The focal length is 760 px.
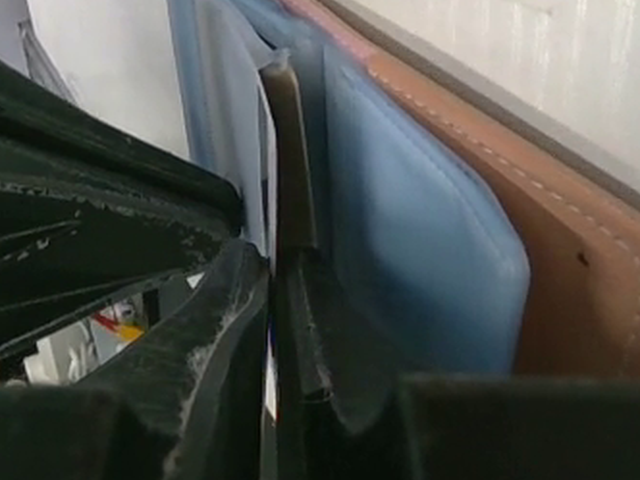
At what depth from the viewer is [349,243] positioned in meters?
0.14

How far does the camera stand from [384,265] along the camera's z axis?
0.13 m

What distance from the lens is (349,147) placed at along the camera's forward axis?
0.431ft

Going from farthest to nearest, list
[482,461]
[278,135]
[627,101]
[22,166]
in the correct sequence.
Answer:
[22,166], [278,135], [627,101], [482,461]

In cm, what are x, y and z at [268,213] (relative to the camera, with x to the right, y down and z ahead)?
(-1.0, -0.5, 14.3)

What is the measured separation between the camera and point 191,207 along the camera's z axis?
18.2 centimetres

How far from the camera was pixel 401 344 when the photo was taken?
0.14 meters

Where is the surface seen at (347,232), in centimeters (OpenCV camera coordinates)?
(0.5, -0.2, 14.3)

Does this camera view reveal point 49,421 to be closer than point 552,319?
Yes

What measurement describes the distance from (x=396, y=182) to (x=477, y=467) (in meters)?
0.09

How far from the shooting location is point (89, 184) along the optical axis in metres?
0.17

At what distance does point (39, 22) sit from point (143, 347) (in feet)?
1.75

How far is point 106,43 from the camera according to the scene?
335 millimetres

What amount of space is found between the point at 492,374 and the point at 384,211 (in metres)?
0.03

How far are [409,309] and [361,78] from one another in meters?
0.04

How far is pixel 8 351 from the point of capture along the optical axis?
0.19 meters

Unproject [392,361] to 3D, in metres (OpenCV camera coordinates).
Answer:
(0.008, 0.014, 0.089)

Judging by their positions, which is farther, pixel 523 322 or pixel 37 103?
pixel 37 103

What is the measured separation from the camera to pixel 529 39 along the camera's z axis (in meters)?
0.09

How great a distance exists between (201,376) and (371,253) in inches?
2.34

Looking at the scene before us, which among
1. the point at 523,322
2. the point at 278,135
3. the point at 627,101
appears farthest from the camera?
the point at 278,135

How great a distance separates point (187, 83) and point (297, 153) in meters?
0.08

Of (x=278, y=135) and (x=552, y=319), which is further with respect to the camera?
(x=278, y=135)
